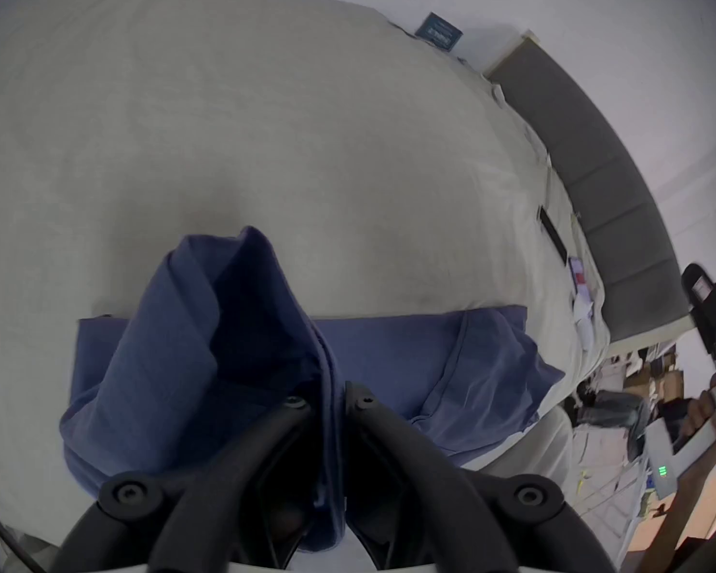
Prompt: How much distance separates the camera from the point at column 543, row 450 (inches)? Leave out the unit.
Response: 14.0

Prompt: From this vantage point, how far off is the point at column 299, row 431 (inches)? Leave out the unit.
Response: 3.0

Prompt: What is the Euclidean distance between the point at column 220, row 170 and the point at column 147, row 221 (inches)? Leave out the unit.
Response: 3.1

Prompt: Given the point at column 525, row 126 and the point at column 220, row 170, return the one closer to the camera.
Response: point at column 220, row 170

Prompt: The point at column 441, row 326 is how far from the camera (inches)? Leave out the unit.
Response: 10.8

